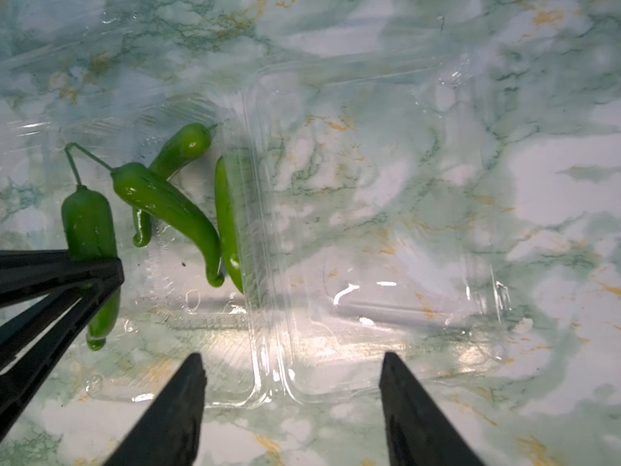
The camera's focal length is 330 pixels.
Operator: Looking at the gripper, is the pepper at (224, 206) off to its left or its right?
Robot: Left
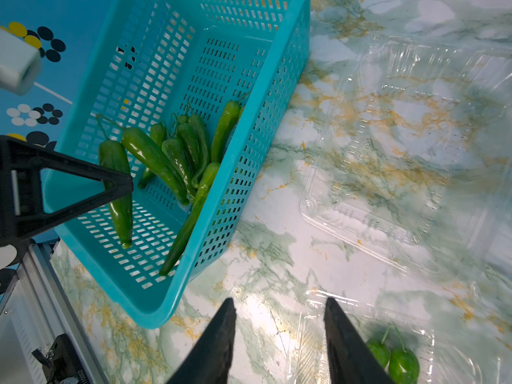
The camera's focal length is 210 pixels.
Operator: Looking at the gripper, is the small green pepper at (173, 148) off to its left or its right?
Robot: Left
